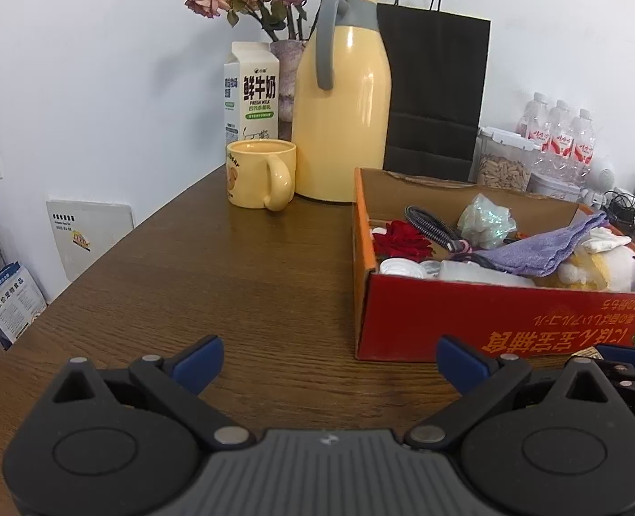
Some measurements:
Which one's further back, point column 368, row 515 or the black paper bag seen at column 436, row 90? The black paper bag seen at column 436, row 90
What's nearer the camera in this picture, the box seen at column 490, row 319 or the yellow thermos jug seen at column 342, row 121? The box
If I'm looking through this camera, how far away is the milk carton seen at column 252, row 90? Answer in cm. About 48 cm
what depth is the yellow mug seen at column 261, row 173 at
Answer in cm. About 41 cm
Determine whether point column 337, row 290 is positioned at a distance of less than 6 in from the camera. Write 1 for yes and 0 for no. 0
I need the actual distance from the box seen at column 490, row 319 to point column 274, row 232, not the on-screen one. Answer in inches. About 10 in
